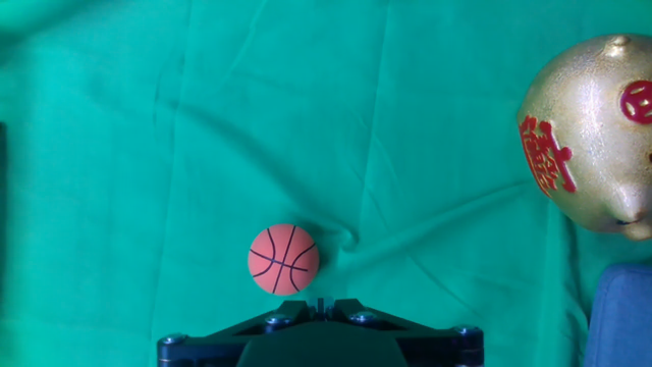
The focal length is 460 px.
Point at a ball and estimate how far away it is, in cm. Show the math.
Position in the image: (283, 254)
Edges: (249, 259), (318, 259)
Size in the image = 318 − 249 = 69 px
Actual size ≈ 5.6 cm
Distance = focal length × actual size / size in the image = 460 × 5.6 / 69 = 37.3 cm
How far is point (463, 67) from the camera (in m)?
0.42
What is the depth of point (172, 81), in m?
0.42
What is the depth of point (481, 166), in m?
0.42
